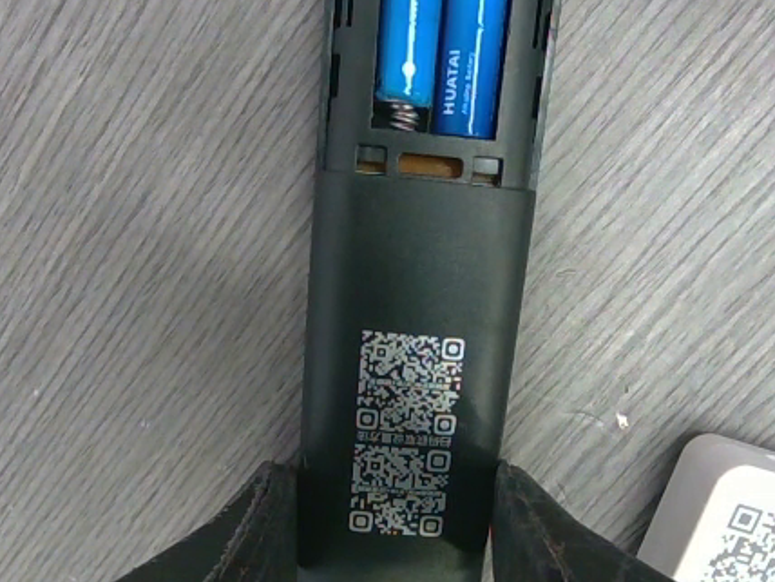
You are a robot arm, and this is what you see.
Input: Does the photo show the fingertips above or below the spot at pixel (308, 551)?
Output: above
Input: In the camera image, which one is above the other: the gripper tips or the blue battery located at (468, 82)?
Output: the blue battery located at (468, 82)
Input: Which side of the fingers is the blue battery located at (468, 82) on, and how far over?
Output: 0.5 in to the right
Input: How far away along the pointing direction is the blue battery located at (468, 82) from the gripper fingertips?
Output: 1.4 in
